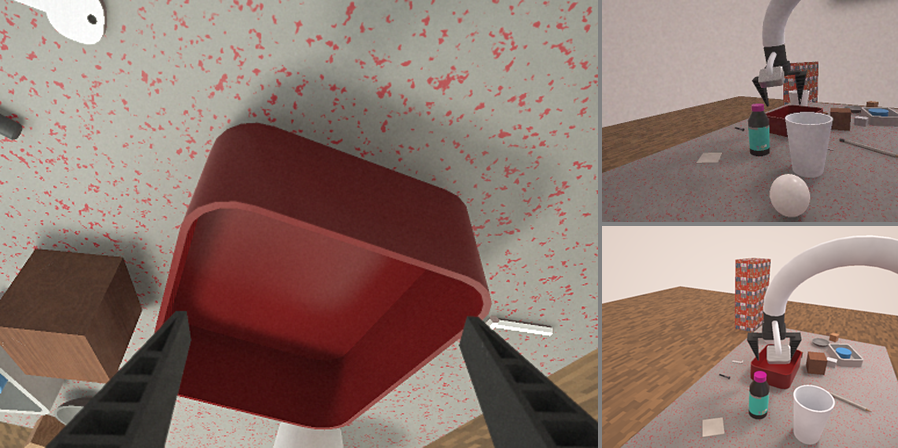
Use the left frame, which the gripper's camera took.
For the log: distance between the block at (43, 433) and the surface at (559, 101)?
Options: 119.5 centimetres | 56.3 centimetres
56.3 centimetres
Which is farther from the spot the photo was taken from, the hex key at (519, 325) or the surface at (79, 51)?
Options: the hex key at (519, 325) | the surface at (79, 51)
the hex key at (519, 325)
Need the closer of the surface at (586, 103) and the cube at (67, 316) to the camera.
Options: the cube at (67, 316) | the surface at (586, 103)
the surface at (586, 103)
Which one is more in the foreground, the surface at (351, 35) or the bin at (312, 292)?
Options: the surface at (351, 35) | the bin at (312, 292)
the surface at (351, 35)
